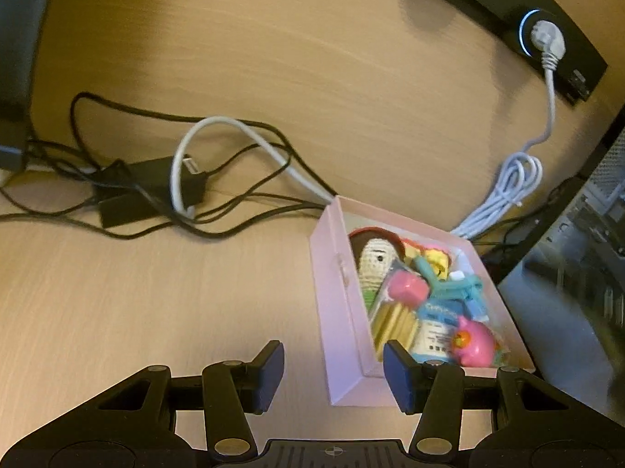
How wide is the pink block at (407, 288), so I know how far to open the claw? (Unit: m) 0.037m
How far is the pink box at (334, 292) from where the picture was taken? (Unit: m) 0.286m
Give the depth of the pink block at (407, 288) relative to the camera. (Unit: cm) 27.8cm
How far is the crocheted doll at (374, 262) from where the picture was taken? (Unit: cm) 30.3cm
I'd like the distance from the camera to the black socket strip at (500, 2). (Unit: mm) 238mm
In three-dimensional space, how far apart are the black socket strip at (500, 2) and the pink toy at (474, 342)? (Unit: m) 0.334m
